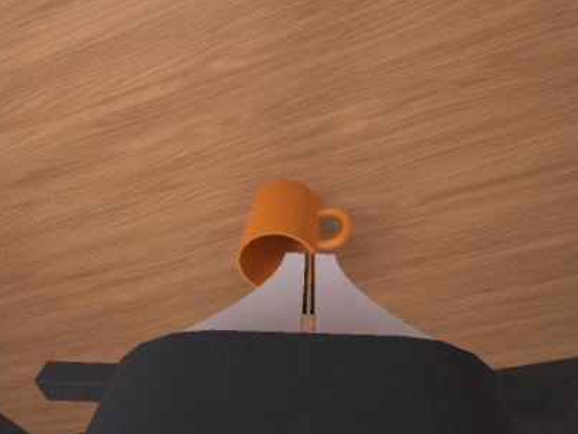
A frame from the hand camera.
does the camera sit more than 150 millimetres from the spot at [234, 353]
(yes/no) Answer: No.
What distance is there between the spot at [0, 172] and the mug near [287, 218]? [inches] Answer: 13.9 inches.
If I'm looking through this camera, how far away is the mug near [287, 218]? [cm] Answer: 37.2 centimetres.
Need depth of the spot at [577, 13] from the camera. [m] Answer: 0.310 metres.
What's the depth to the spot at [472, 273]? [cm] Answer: 48.8 centimetres.
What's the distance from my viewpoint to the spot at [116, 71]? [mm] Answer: 381 millimetres.
